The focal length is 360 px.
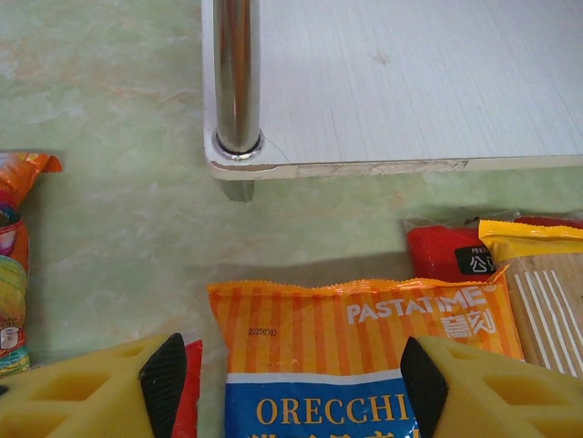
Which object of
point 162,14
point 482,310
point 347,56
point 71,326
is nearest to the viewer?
point 482,310

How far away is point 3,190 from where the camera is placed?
21.7cm

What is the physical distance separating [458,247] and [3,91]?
37.2 centimetres

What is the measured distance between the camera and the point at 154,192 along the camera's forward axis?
26.7cm

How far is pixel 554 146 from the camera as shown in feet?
0.826

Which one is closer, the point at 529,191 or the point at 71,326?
the point at 71,326

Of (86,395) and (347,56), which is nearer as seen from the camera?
(86,395)

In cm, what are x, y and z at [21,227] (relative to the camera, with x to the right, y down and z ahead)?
(-16.8, 0.6, 22.0)

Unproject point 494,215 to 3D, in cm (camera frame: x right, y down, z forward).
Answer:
(16.9, -0.2, 29.6)

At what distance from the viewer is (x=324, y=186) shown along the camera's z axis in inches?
11.36

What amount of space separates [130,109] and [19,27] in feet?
0.442

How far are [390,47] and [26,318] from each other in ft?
1.024

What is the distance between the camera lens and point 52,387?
0.066 meters

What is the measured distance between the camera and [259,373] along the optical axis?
0.613 feet

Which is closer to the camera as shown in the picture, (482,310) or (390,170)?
(482,310)

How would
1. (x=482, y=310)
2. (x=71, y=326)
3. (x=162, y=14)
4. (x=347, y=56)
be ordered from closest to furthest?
(x=482, y=310), (x=71, y=326), (x=347, y=56), (x=162, y=14)

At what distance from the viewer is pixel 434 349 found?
0.078 metres

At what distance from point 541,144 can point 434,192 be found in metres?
0.081

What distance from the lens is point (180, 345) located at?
91 millimetres

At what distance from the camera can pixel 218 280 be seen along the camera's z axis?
0.247m

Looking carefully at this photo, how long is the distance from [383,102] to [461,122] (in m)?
0.057

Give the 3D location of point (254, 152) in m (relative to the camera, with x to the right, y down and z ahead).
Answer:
(-0.022, -0.040, 0.215)

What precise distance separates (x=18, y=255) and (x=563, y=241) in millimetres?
349
